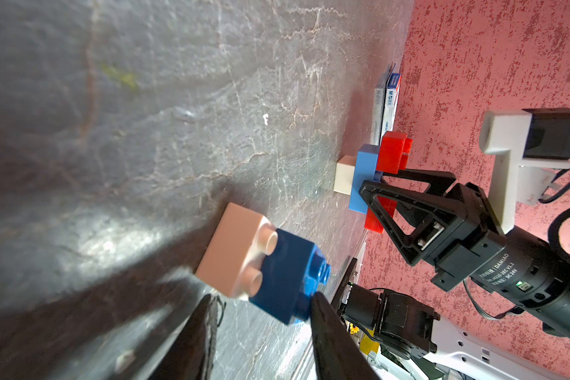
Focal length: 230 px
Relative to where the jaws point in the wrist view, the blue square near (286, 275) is 1 cm up.
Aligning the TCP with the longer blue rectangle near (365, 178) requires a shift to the right.
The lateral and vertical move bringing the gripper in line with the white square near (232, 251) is 1 cm to the left and 2 cm up.
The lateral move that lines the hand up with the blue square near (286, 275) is 1 cm to the right.
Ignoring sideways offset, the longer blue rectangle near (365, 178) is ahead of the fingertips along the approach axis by 14 cm.
